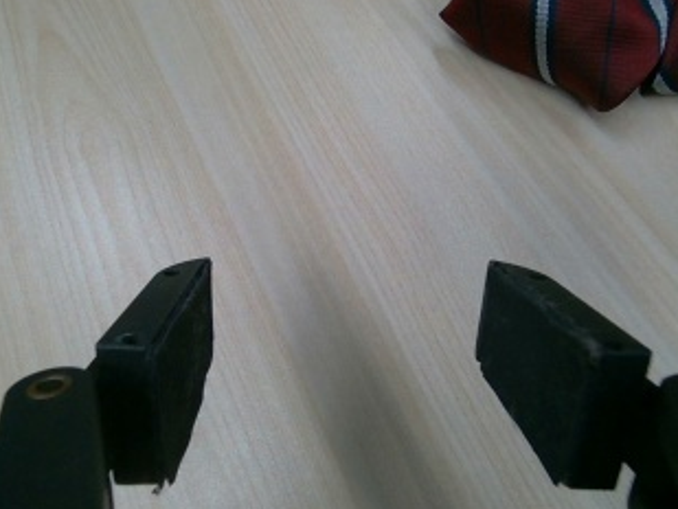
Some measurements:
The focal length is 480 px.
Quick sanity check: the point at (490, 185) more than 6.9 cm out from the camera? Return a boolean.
true
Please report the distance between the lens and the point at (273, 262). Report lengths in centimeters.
I'd say 16 cm.
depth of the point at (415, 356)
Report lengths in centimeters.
I'd say 15 cm.
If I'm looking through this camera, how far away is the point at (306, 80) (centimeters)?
Somewhere near 17 cm.
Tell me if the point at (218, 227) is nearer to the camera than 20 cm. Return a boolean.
true
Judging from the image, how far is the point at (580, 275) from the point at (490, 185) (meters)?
About 0.04 m.
